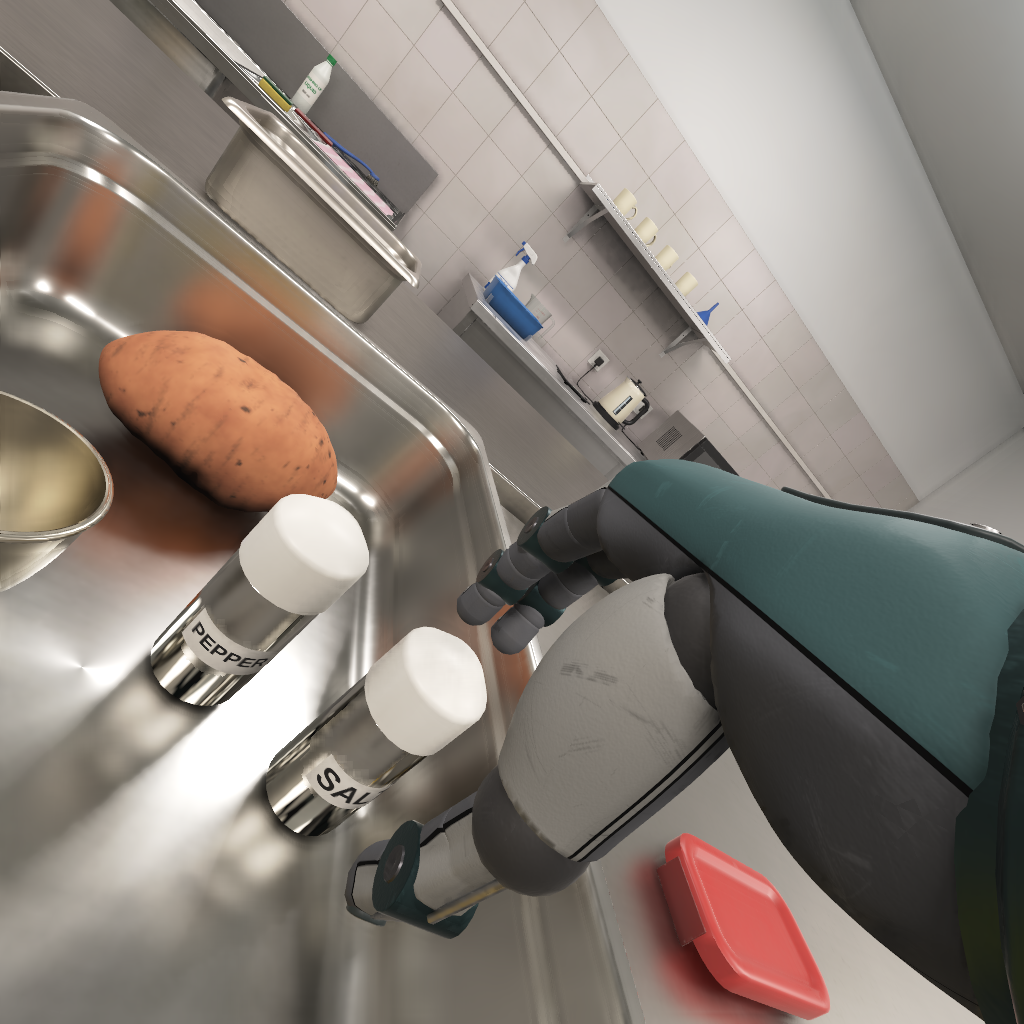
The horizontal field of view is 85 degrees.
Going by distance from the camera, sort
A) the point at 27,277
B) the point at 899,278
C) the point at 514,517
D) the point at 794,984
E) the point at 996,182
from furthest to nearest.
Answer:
the point at 899,278
the point at 996,182
the point at 514,517
the point at 794,984
the point at 27,277

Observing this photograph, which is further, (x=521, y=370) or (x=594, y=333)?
(x=594, y=333)

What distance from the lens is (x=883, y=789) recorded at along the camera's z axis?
0.052m

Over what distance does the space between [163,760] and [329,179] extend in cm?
75.9

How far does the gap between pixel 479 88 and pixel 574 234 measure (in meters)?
0.672

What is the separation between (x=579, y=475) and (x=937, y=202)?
9.119 feet

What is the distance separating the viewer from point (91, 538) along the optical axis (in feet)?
0.842

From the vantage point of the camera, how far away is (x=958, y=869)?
0.047 m

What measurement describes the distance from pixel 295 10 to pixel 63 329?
8.157ft

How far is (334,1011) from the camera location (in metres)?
0.200

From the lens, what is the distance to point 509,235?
2515 millimetres

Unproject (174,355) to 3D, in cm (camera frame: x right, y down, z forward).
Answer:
(-17.4, -8.1, 28.8)

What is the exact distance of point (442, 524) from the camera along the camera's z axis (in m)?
0.397

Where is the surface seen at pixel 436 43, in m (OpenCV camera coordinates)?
(-0.289, -1.796, 2.144)

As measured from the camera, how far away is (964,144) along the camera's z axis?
7.536 ft

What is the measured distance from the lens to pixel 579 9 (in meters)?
2.143

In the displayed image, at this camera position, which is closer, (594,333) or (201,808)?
(201,808)

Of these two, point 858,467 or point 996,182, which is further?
point 858,467

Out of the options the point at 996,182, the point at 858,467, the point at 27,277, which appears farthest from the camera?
the point at 858,467

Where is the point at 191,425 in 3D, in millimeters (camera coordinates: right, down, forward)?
(-163, -44, 284)

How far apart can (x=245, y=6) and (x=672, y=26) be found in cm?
160.9

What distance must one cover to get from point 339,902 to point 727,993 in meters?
0.321

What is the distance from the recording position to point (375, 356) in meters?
0.417
